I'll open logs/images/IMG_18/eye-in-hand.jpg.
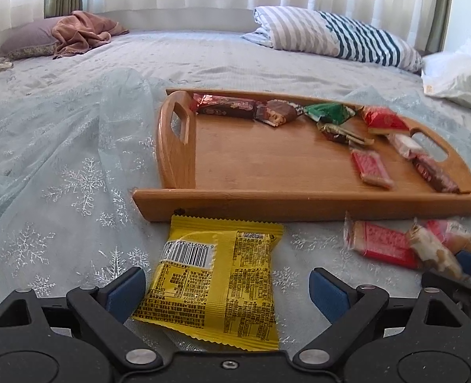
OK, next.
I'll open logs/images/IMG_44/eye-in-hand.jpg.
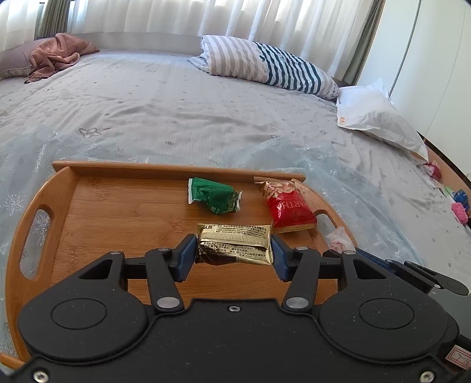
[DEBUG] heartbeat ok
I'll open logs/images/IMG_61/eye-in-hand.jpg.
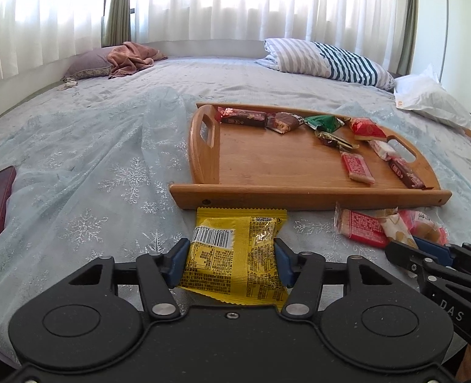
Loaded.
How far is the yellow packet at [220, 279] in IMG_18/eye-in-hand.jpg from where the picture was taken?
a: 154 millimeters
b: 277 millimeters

a: 154 millimeters

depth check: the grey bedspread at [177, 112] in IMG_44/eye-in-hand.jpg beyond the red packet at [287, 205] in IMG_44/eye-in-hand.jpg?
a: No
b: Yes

b: Yes

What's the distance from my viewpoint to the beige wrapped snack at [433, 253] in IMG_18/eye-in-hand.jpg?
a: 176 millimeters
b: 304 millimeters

a: 176 millimeters

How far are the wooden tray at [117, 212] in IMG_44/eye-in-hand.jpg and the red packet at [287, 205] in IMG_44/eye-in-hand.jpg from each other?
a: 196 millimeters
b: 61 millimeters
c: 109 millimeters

a: 196 millimeters

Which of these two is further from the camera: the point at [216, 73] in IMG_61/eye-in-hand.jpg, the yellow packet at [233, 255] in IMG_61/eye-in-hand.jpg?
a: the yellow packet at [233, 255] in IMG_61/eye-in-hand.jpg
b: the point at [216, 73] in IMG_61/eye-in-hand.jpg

b: the point at [216, 73] in IMG_61/eye-in-hand.jpg

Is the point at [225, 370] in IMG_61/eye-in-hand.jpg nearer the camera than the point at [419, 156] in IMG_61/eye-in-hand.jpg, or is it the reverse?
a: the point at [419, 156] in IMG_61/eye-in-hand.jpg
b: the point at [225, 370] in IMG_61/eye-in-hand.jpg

b: the point at [225, 370] in IMG_61/eye-in-hand.jpg

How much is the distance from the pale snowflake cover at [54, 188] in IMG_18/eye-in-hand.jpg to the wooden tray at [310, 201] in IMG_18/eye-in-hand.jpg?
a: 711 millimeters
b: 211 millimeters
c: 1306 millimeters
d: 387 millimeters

b: 211 millimeters

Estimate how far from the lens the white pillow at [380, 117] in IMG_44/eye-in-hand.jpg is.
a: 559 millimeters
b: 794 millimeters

b: 794 millimeters

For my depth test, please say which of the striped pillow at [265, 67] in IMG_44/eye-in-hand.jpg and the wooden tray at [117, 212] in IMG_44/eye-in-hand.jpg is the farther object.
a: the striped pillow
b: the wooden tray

a: the striped pillow

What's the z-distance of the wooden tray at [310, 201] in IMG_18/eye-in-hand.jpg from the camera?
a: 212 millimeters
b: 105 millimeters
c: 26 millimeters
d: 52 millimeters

a: 212 millimeters

